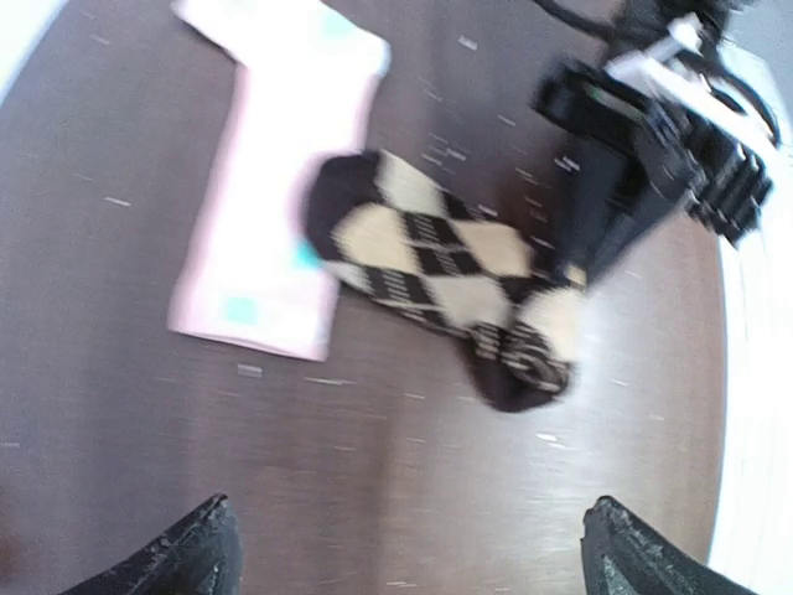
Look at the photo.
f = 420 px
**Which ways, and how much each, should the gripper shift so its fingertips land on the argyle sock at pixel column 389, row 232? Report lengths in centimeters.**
left by 1.2, then up by 3.6, then forward by 14.5

